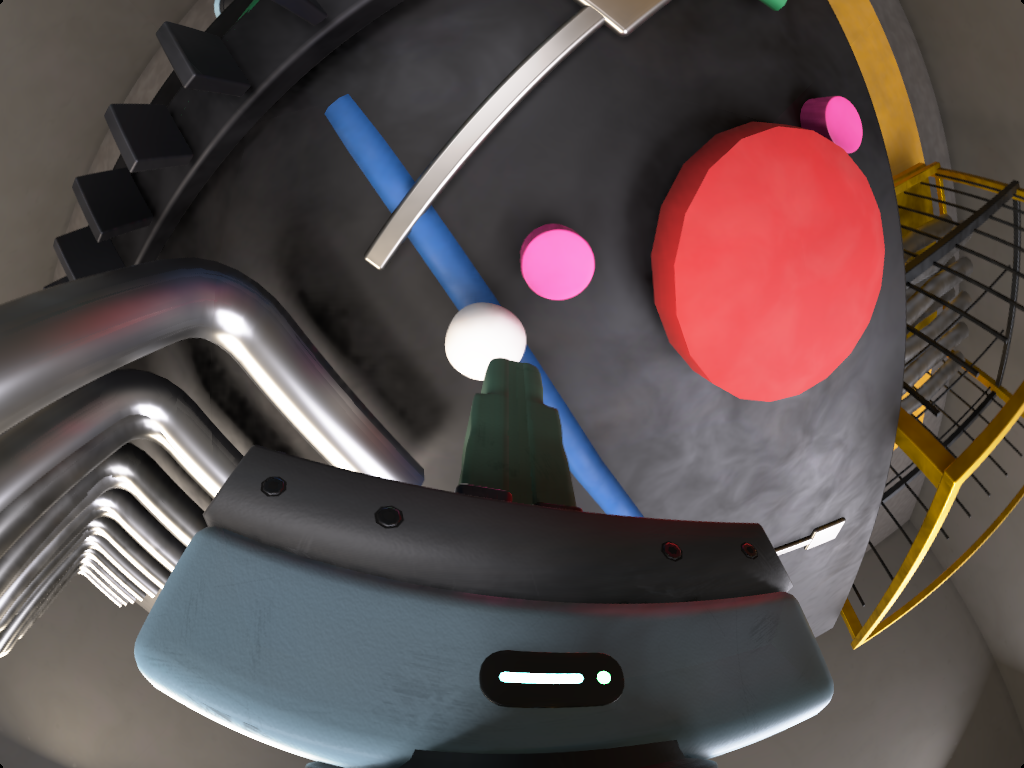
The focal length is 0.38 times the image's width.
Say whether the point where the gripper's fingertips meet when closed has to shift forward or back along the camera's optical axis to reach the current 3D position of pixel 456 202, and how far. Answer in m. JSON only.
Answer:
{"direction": "forward", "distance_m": 0.074}

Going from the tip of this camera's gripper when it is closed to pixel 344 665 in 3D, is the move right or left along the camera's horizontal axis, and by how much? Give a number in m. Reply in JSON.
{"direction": "left", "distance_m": 0.019}

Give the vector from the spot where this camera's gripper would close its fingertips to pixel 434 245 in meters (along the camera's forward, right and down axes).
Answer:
(0.081, -0.049, -0.089)

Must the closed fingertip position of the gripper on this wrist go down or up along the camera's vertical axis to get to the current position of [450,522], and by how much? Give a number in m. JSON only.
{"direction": "down", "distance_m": 0.023}

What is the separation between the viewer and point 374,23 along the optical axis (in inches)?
6.27

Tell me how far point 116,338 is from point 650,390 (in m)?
0.352

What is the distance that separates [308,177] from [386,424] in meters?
0.206

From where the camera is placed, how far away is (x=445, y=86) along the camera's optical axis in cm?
18.7

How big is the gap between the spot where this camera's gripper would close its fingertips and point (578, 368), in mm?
144

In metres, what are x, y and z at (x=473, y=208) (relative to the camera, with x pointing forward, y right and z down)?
(0.229, -0.025, -0.113)

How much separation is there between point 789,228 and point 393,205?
249 mm

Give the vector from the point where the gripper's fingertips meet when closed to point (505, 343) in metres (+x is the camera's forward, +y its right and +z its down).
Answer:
(0.064, -0.003, -0.022)

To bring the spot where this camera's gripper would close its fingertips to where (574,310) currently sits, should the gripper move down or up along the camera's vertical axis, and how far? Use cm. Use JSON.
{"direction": "up", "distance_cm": 5.1}

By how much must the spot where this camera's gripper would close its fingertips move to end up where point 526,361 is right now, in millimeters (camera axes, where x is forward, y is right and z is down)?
(122, 11, -16)

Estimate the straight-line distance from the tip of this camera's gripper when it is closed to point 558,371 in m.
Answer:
0.140

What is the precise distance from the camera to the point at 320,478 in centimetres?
5.9

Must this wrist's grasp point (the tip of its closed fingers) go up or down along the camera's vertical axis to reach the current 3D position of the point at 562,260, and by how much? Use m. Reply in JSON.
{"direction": "up", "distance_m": 0.072}

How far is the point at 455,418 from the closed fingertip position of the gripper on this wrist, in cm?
16.6

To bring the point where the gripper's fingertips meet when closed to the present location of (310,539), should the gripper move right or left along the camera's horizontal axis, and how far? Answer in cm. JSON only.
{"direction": "left", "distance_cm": 2.9}

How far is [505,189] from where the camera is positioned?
22.3 centimetres
